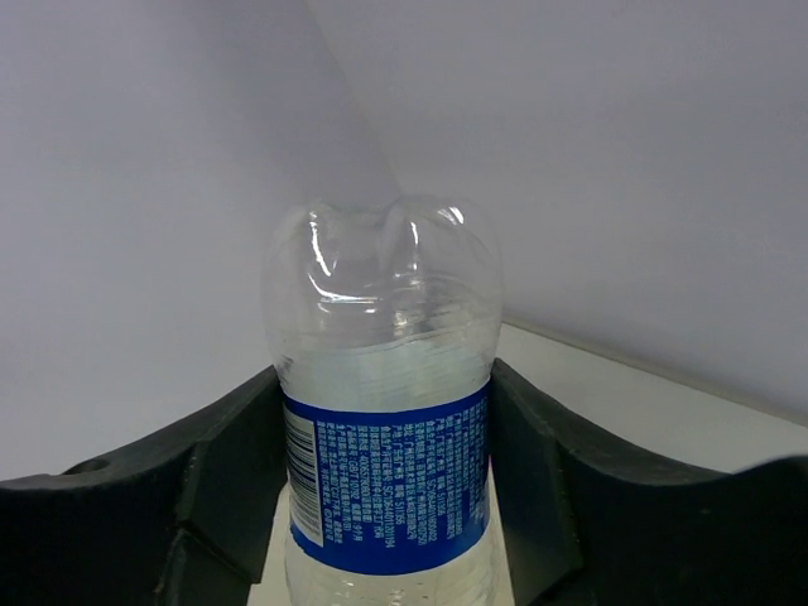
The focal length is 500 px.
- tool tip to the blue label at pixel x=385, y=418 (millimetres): 39
